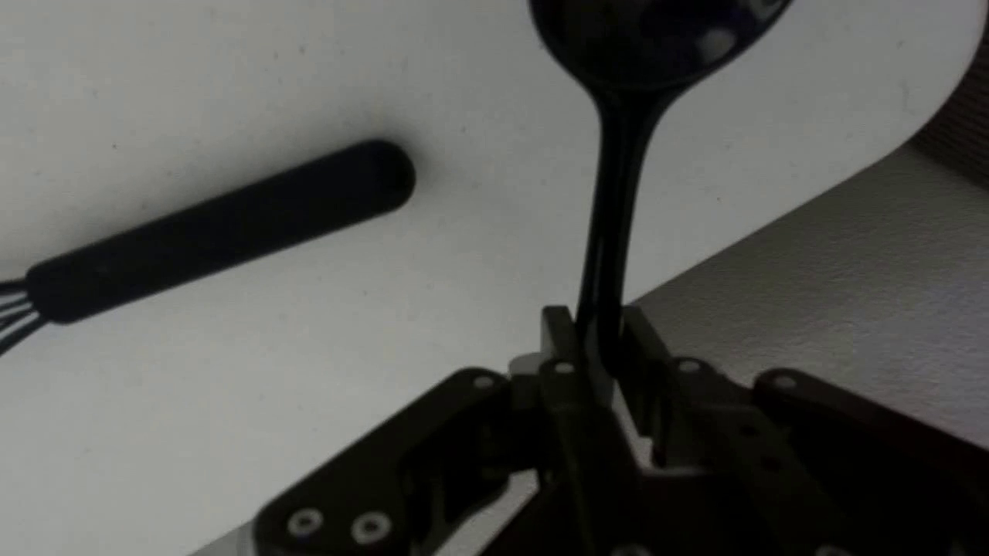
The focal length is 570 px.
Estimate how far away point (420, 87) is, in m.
0.174
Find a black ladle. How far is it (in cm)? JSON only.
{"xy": [617, 131], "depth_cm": 12.9}
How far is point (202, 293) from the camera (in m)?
0.213
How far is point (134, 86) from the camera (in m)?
0.160
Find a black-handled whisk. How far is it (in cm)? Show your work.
Pixel: (231, 223)
Endpoints: (187, 208), (212, 274)
Apparent size = sqrt((212 - 187)^2 + (274 - 208)^2) = 71 px
Physical size: about 2.1 cm
Depth = focal length * physical size / apparent size = 570 * 2.1 / 71 = 16.9 cm
